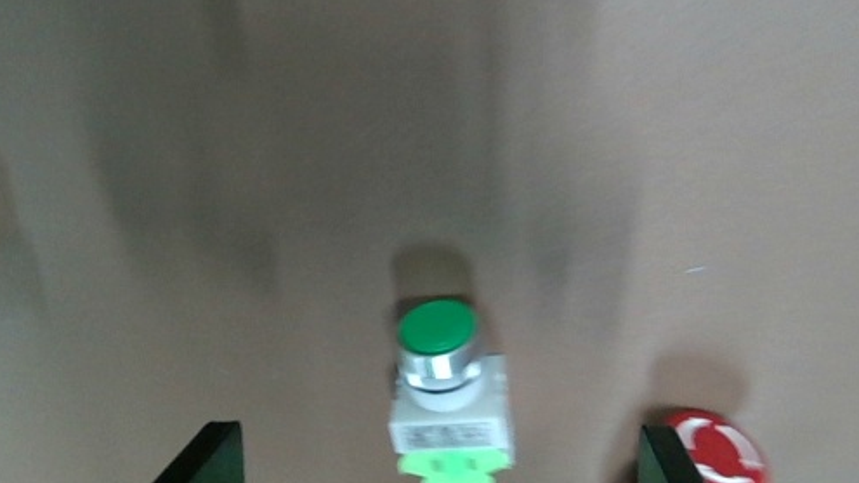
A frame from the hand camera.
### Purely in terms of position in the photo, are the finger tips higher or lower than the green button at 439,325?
lower

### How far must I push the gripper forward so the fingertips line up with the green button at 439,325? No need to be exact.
0.03 meters

